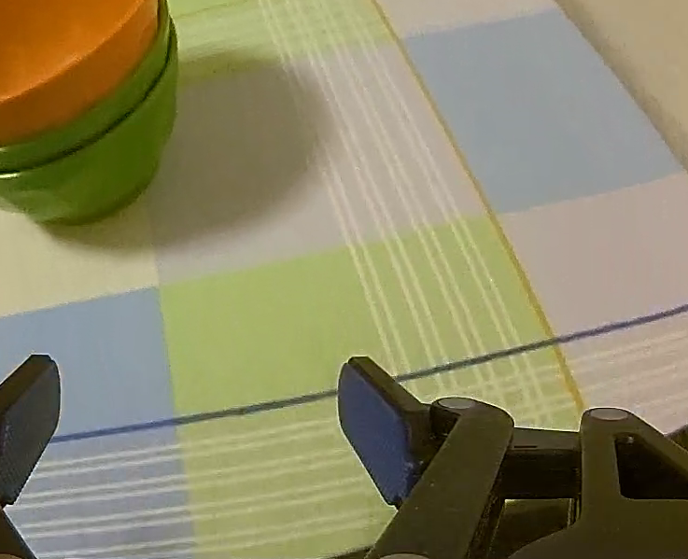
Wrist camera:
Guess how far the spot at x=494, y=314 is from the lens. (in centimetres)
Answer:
Maybe 32.3 centimetres.
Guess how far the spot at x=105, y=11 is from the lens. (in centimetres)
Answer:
Maybe 34.7 centimetres.
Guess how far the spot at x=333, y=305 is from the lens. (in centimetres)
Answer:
Maybe 33.1 centimetres.
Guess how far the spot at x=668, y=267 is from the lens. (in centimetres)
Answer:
Maybe 32.8 centimetres.
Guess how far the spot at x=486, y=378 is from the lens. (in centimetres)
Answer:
Maybe 30.7 centimetres.
